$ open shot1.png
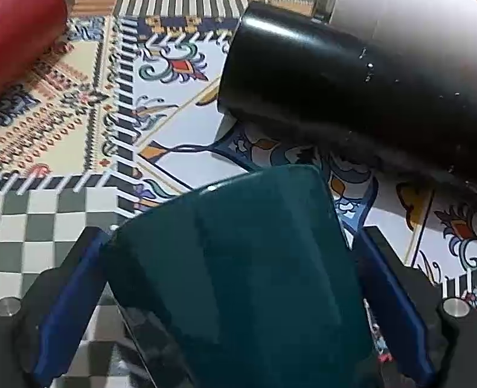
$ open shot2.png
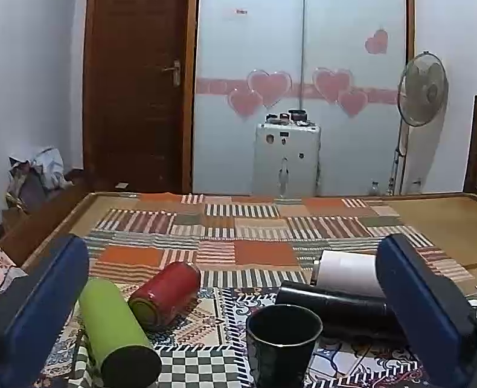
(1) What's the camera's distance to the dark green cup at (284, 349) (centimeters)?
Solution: 31.2
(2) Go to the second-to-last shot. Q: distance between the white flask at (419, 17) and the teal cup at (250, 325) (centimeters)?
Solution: 18.6
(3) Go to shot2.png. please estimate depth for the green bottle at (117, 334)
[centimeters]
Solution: 35.0
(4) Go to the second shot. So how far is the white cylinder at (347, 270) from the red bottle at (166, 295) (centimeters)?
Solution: 24.0
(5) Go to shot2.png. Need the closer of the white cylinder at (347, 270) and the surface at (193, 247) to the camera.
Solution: white cylinder at (347, 270)
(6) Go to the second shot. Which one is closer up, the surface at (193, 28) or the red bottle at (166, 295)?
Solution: red bottle at (166, 295)
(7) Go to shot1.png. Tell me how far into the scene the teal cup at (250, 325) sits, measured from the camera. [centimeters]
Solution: 8.1
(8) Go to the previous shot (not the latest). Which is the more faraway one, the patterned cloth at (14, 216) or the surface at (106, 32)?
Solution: surface at (106, 32)
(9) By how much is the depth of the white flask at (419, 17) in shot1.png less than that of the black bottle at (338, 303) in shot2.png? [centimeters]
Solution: 25.9
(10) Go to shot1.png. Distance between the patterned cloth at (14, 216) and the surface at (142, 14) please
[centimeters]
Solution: 51.5
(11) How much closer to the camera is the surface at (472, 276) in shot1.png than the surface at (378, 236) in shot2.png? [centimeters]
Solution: 106.7
